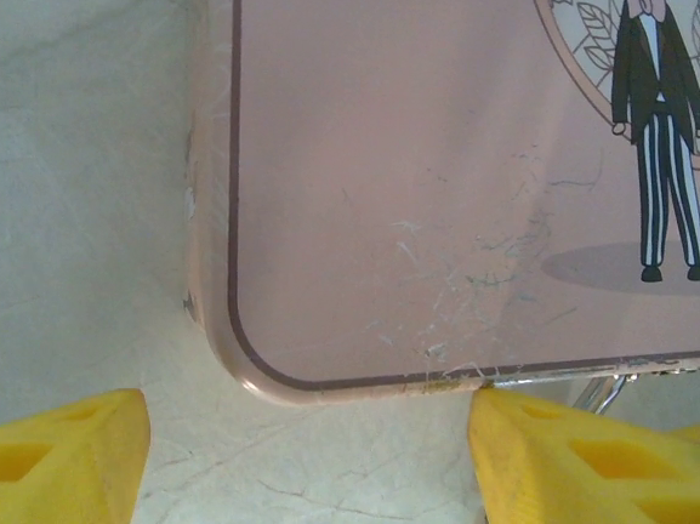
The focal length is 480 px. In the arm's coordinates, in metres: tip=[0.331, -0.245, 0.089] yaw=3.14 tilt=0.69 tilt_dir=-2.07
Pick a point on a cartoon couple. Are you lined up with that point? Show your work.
Cartoon couple: pixel (655, 92)
Going straight down, the gripper lands at: (231, 369)
Gap right in the picture ≈ 0.081 m
Gap up in the picture ≈ 0.069 m
Picture right, in the arm's axes = (cos(yaw), sin(yaw)) = (cos(3.14), sin(3.14)) = (-1.000, 0.002)
Picture up, in the arm's axes = (-sin(yaw), cos(yaw)) = (-0.002, -1.000)
Move = gap right × picture right + gap up × picture up = 0.081 × (-1.000, 0.002) + 0.069 × (-0.002, -1.000) = (-0.081, -0.069) m
Goal = tip + move = (0.331, -0.245) + (-0.081, -0.069) = (0.250, -0.314) m
Length of the move = √((-0.081)² + (-0.069)²) = 0.106 m
Lined up (within 0.02 m)? 0.106 ≥ 0.02, so no
